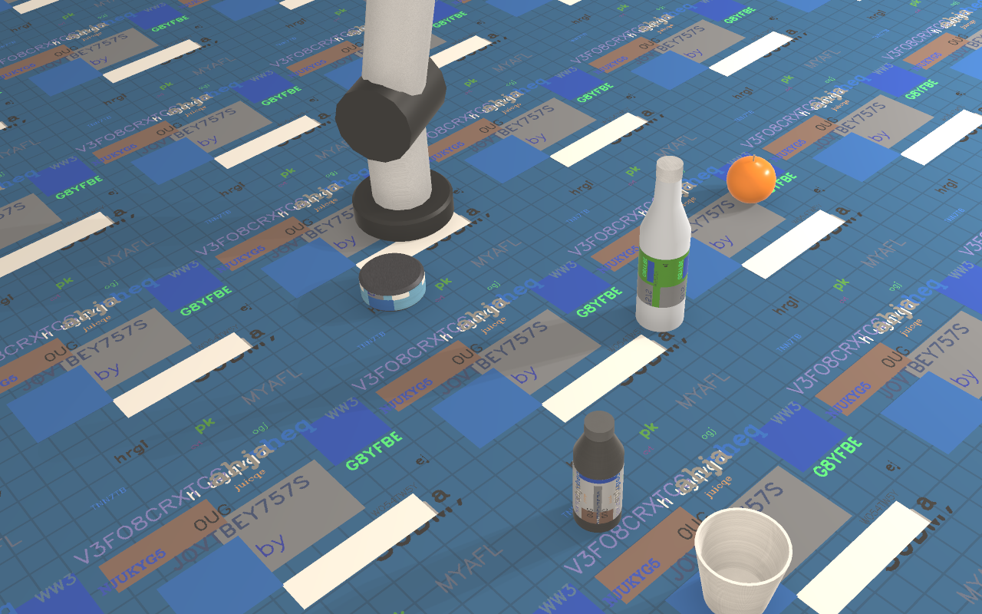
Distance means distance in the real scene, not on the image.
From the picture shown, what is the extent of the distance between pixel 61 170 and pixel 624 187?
855 mm

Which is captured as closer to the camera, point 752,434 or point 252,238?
point 752,434

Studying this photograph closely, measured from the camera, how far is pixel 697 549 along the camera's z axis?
1.091 meters

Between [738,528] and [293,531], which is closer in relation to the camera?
[738,528]

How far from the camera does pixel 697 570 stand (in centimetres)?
116.7

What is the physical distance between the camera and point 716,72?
1897 millimetres

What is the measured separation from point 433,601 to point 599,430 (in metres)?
0.240

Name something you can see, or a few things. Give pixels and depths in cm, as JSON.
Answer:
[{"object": "cup", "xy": [741, 559], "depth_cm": 115.5}]

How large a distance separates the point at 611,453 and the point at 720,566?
0.523 feet

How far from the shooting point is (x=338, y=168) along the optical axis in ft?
5.699

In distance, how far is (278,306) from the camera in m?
1.504

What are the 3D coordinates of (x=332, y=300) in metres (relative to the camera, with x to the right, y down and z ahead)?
(-0.207, -0.009, 1.508)

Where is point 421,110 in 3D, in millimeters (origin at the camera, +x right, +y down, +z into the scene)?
(-90, -254, 1492)

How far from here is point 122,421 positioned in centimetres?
136.0

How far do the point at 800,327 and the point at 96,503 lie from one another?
2.797 ft

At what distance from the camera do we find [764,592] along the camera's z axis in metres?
1.075

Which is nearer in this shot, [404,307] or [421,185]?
[404,307]

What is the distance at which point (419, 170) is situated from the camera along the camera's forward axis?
1.563 m
